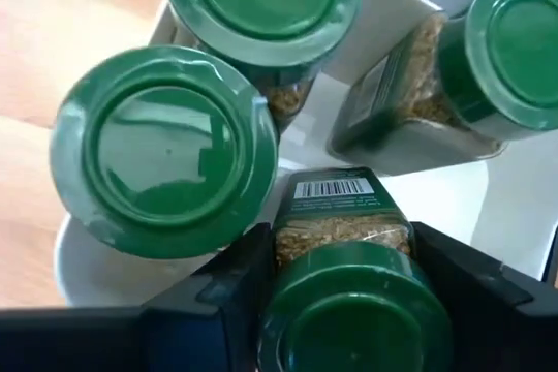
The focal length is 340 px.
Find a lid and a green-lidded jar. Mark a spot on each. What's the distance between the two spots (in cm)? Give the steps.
Lid: pixel (163, 144), depth ≈ 6.7 cm
Green-lidded jar: pixel (485, 82), depth ≈ 8.6 cm
Difference in the image plane ≈ 7.7 cm
Depth difference = 8.6 − 6.7 = 1.9 cm
Total distance = √(difference in the image plane² + depth difference²) = √(7.7² + 1.9²) = 7.9 cm
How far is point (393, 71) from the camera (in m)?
0.127
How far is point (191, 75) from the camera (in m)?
0.067
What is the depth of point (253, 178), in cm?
7.0
